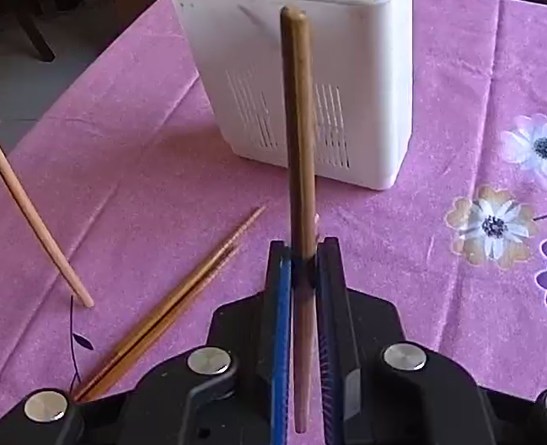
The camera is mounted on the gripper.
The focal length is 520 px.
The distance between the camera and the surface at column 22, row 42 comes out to 203.9 cm.
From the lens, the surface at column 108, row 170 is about 42.6 cm away.
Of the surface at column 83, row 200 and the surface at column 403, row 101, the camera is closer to the surface at column 403, row 101.
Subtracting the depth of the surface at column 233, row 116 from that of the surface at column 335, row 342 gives -27.1 cm.
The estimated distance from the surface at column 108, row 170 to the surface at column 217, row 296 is 16.3 cm.
